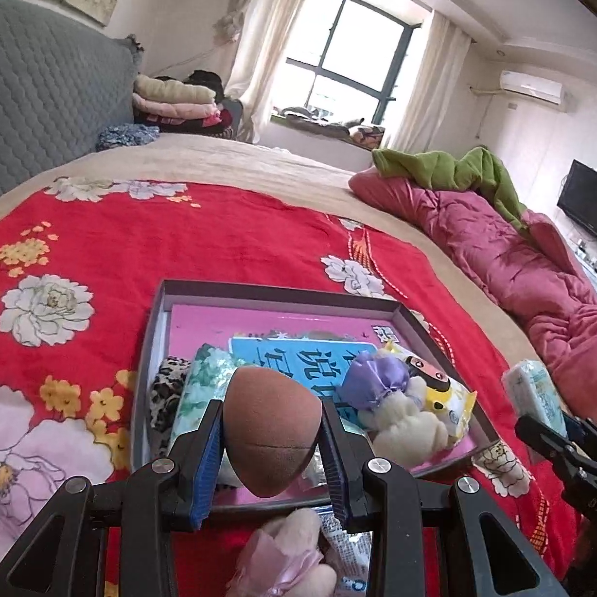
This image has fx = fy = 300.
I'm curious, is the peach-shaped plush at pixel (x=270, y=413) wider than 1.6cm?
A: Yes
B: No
A
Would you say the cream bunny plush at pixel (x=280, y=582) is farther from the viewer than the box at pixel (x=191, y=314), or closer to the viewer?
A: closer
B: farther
A
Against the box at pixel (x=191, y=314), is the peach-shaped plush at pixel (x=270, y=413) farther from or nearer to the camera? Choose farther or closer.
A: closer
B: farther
A
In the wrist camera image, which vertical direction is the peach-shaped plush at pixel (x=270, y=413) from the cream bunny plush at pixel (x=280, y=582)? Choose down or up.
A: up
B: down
A
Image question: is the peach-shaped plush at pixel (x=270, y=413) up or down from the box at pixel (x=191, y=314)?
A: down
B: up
A
